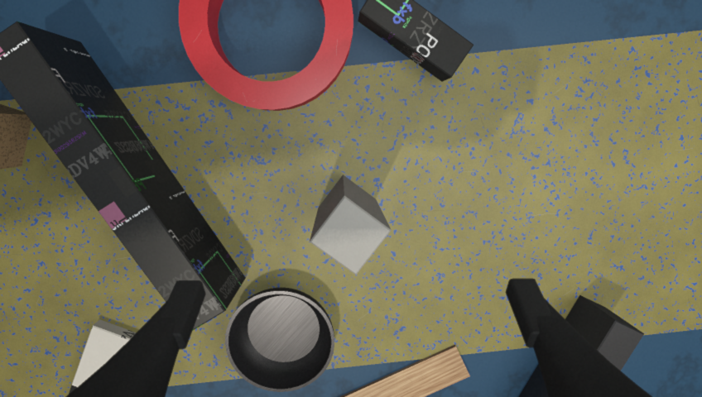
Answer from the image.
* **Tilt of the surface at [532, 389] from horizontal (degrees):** 90
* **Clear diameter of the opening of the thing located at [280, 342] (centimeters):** 7.6
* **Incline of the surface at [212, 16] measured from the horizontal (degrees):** 90
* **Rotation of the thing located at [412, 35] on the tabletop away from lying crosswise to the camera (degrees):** 34
